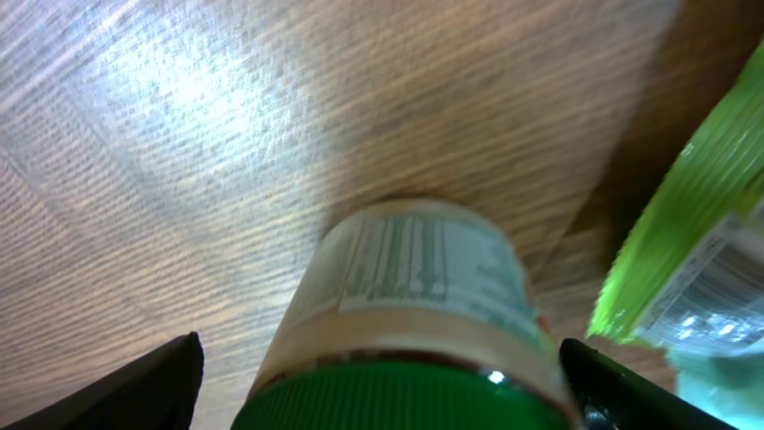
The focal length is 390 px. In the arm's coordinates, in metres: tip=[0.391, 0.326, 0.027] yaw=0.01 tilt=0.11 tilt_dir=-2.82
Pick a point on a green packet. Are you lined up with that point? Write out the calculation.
Green packet: at (681, 227)
Spot straight below the gripper: (390, 269)
Offset right in the picture ≈ 0.071 m
Offset up in the picture ≈ 0.029 m
Picture right, in the arm's axes = (cos(yaw), sin(yaw)) = (cos(0.01), sin(0.01)) = (1.000, 0.010)
Picture up, in the arm's axes = (-sin(yaw), cos(yaw)) = (-0.010, 1.000)
Move = offset right × picture right + offset up × picture up = 0.071 × (1.000, 0.010) + 0.029 × (-0.010, 1.000) = (0.071, 0.030) m
Target = tip + move = (0.391, 0.326) + (0.071, 0.030) = (0.462, 0.356) m
Distance to move = √(0.071² + 0.030²) = 0.077 m
Lined up (within 0.02 m)? 0.077 ≥ 0.02, so no
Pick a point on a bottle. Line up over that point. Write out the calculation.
Bottle: at (412, 287)
Spot straight below the gripper: (390, 269)
Offset right in the picture ≈ 0.008 m
Offset up in the picture ≈ 0.024 m, after correcting for the viewing angle (in raw pixels, the point is below the landing spot)
Picture right, in the arm's axes = (cos(yaw), sin(yaw)) = (cos(0.01), sin(0.01)) = (1.000, 0.010)
Picture up, in the arm's axes = (-sin(yaw), cos(yaw)) = (-0.010, 1.000)
Move = offset right × picture right + offset up × picture up = 0.008 × (1.000, 0.010) + 0.024 × (-0.010, 1.000) = (0.008, 0.024) m
Target = tip + move = (0.391, 0.326) + (0.008, 0.024) = (0.399, 0.350) m
Distance to move = √(0.008² + 0.024²) = 0.025 m
Lined up to begin with (within 0.02 m)? 0.025 ≥ 0.02, so no
